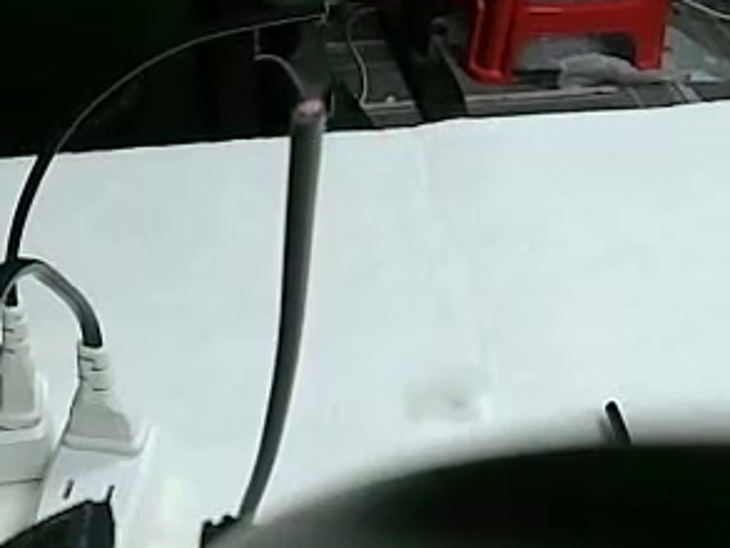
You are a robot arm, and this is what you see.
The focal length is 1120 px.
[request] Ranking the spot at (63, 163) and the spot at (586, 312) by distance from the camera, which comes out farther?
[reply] the spot at (63, 163)
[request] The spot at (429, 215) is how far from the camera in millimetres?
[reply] 443 millimeters
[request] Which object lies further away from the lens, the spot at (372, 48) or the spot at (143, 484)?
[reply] the spot at (372, 48)
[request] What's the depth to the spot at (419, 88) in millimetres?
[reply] 1694 millimeters
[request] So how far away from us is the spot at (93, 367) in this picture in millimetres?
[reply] 311 millimeters
